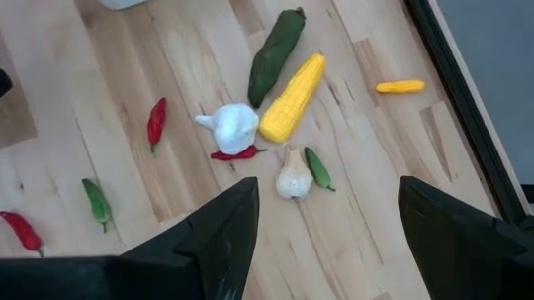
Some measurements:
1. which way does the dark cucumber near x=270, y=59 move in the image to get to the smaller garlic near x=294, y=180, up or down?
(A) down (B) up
A
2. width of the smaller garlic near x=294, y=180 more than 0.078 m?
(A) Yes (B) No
B
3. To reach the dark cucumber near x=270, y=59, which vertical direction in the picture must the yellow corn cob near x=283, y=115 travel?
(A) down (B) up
B
